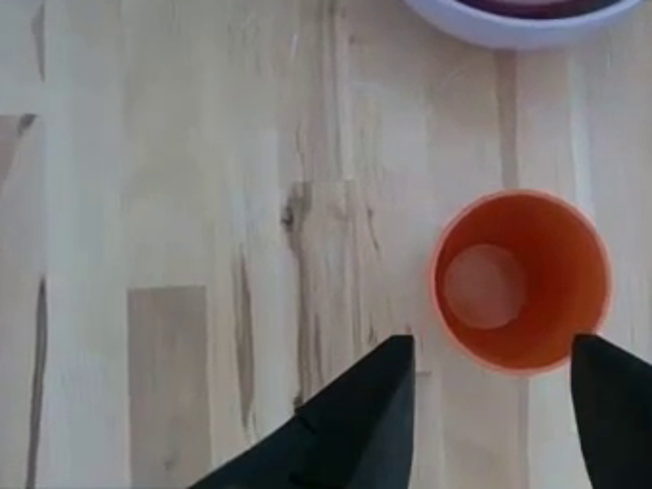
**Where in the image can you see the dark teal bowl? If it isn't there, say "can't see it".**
can't see it

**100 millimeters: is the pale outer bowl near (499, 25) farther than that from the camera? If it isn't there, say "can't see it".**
Yes

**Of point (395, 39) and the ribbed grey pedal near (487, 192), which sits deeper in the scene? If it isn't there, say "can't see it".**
can't see it

